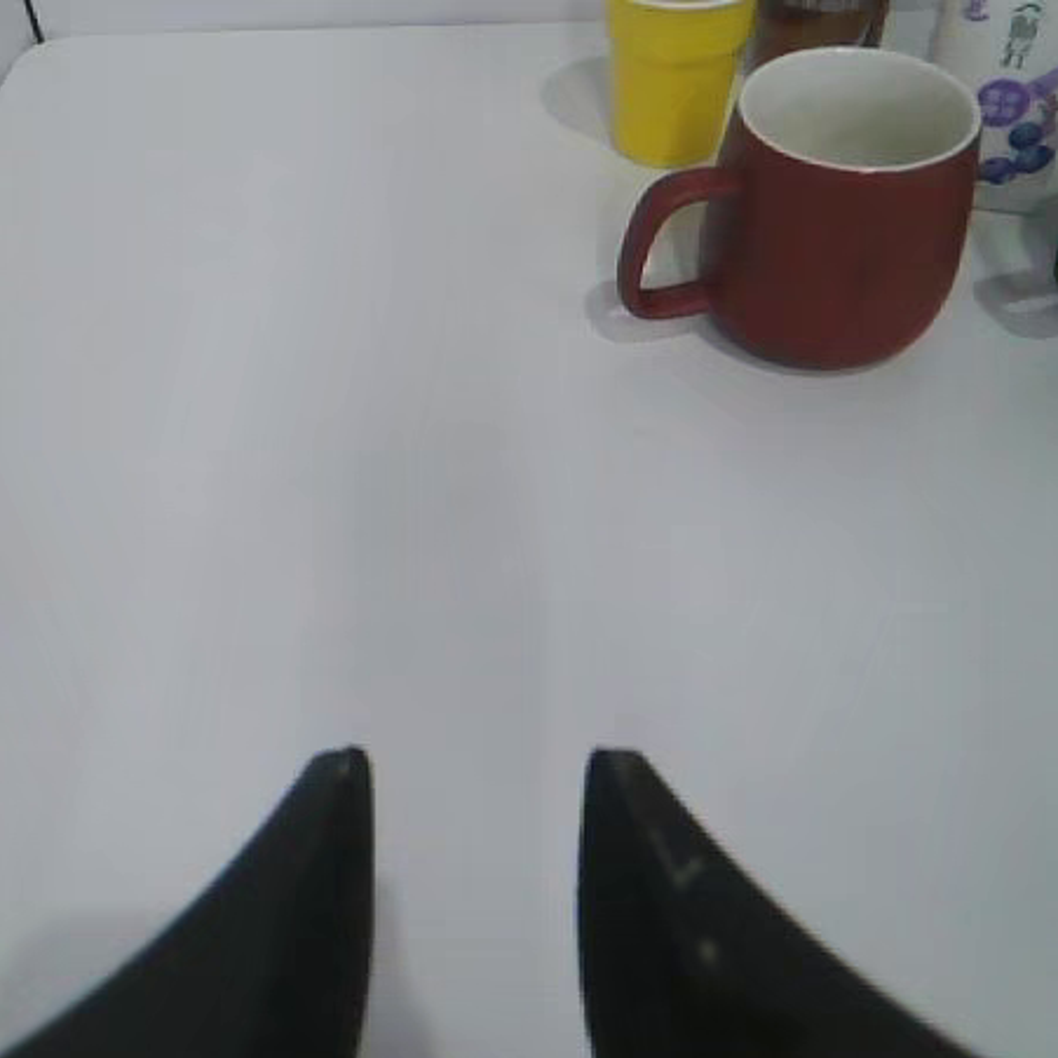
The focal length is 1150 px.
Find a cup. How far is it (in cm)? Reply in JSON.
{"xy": [838, 188], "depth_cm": 37.0}
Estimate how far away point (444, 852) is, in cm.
29.9
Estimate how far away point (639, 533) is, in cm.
36.7
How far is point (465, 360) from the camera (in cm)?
42.8
